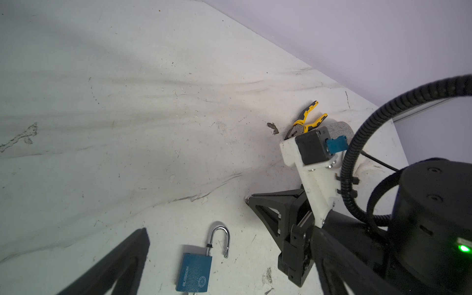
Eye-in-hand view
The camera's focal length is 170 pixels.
The estimated depth of the padlock near (195, 272) from the camera is 20 cm.
The left/right displacement of the padlock near (195, 272) relative to the tool tip is 4 cm to the left.
